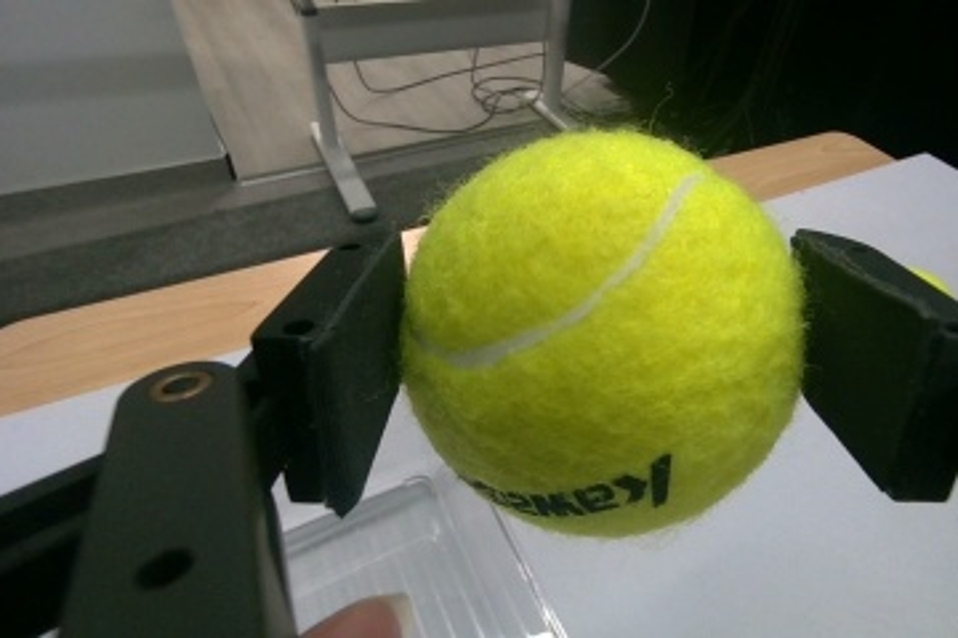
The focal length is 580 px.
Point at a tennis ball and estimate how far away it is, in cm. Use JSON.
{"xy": [602, 312], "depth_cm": 8.0}
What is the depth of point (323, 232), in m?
1.493
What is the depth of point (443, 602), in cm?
24.3
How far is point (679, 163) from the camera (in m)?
0.091
